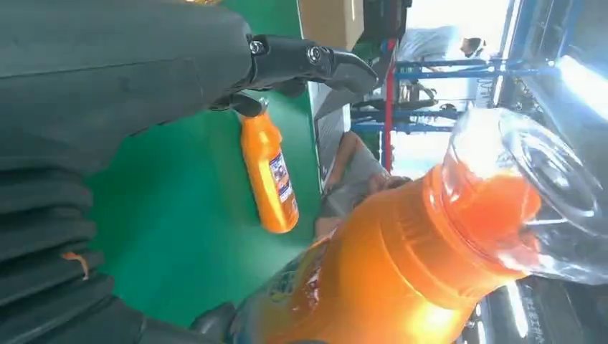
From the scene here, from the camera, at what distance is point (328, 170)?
124.1 cm

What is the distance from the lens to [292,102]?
2.774 ft

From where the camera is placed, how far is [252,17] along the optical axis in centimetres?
62.0
